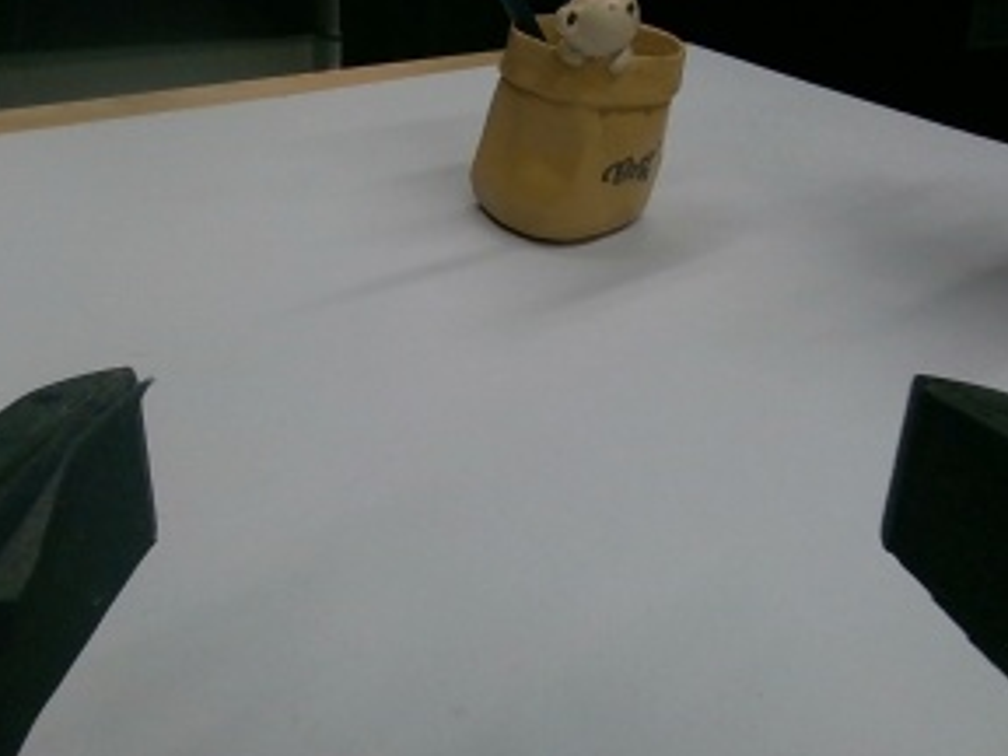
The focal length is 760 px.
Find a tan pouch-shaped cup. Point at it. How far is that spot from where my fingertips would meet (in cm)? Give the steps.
Where the fingertips would meet: pixel (506, 412), depth ≈ 11.4 cm
Tan pouch-shaped cup: pixel (568, 159), depth ≈ 30.4 cm
Ahead = object depth - fingertip depth = 30.4 - 11.4 = 19.0 cm
Right of the fingertips ≈ 4.1 cm
Down from the fingertips ≈ -8.8 cm
Total distance = √(ahead² + right² + down²) = √(19.0² + 4.1² + (-8.8)²) = 21.3 cm
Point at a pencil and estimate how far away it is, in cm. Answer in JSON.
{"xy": [509, 1], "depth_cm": 29.7}
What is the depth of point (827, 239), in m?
0.358
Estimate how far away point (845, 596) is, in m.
0.188
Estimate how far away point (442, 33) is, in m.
1.928
